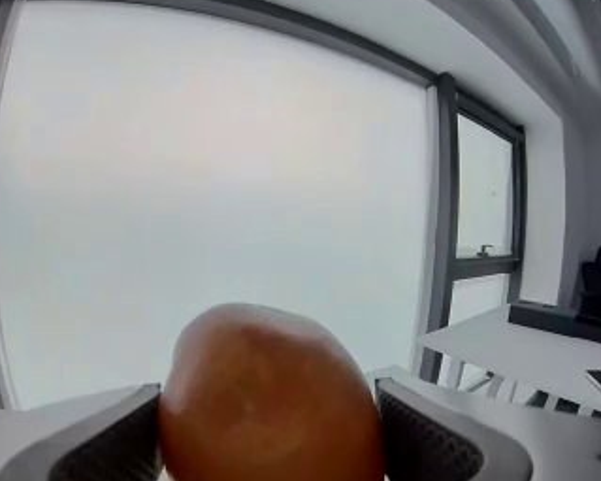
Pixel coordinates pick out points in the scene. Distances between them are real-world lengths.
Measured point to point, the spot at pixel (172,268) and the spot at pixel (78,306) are eleven inches apart.
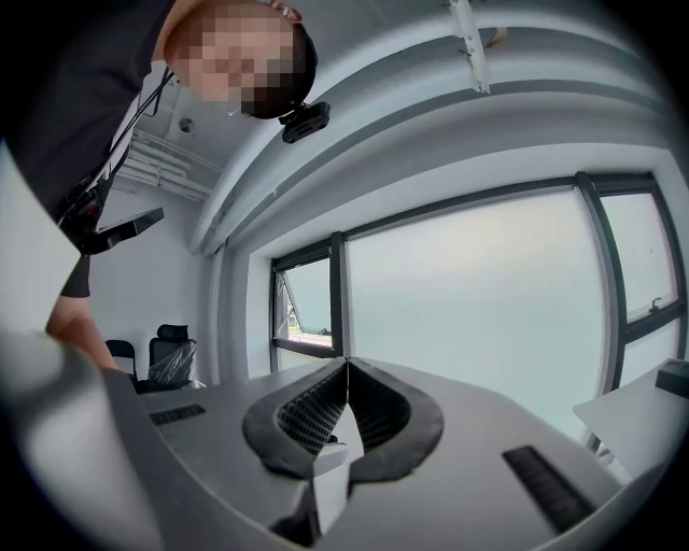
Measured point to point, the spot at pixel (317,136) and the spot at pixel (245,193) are twenty-five inches apart.
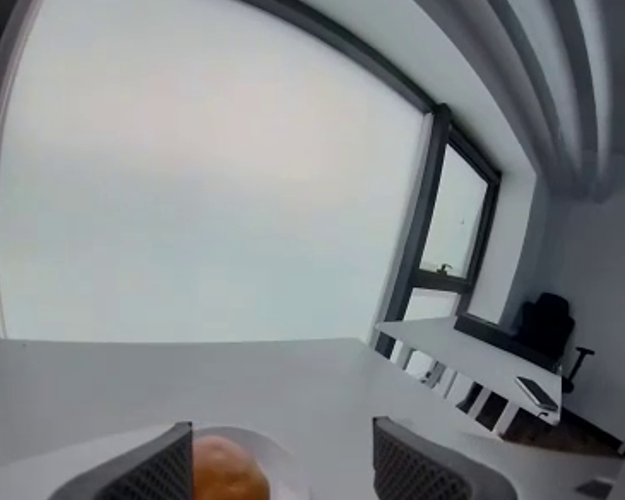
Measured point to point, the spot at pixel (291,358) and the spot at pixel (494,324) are thirty-nine inches apart.
